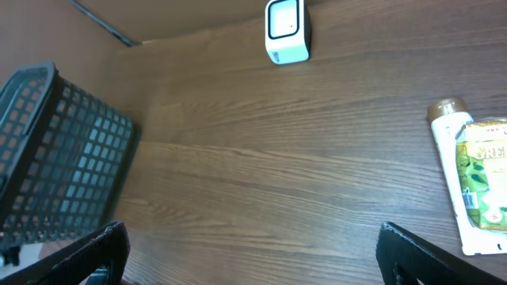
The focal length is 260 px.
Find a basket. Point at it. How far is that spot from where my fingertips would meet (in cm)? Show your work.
Where the fingertips would meet: pixel (250, 235), depth ≈ 9.5 cm
Basket: pixel (69, 138), depth ≈ 58.5 cm
Ahead = object depth − fingertip depth = 58.5 − 9.5 = 49.0 cm
Right of the fingertips ≈ -41.7 cm
Down from the fingertips ≈ -4.1 cm
Distance = √(ahead² + right² + down²) = √(49.0² + (-41.7)² + (-4.1)²) = 64.5 cm
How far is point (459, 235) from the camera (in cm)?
35.5
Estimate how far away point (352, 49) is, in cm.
52.7
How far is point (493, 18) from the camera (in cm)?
42.1
